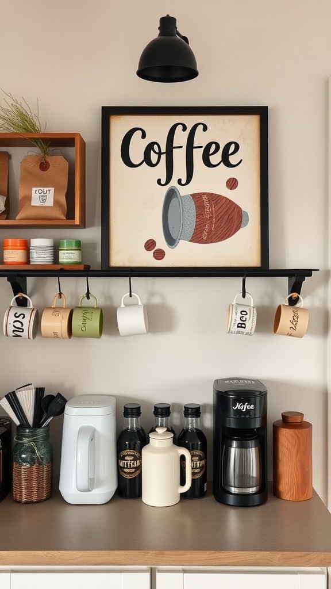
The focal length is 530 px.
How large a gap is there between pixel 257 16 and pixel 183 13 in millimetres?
246

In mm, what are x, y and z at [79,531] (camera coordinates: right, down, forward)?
(-227, 620, 1382)

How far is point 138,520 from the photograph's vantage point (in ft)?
4.74

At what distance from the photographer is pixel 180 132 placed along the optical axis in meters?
1.72

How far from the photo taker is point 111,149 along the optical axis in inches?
67.6

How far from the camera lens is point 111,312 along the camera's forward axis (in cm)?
176

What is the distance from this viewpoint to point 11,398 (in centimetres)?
161

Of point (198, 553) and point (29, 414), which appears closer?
point (198, 553)

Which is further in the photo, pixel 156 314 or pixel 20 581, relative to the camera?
pixel 156 314

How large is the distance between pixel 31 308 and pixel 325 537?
106 centimetres

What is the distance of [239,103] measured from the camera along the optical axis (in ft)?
5.70

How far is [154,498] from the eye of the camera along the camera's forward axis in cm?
154

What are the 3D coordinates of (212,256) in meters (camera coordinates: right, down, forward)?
(0.15, -0.12, 1.71)

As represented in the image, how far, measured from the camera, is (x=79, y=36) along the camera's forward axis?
1.74 meters

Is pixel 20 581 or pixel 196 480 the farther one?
pixel 196 480

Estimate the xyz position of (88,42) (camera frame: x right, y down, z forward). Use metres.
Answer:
(-0.26, -0.83, 1.74)

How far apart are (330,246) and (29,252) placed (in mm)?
986

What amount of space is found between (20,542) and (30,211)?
3.08 feet

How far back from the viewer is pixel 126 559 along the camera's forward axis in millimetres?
1277

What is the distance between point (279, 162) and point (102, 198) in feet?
1.96

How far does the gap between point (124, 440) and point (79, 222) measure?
687 millimetres
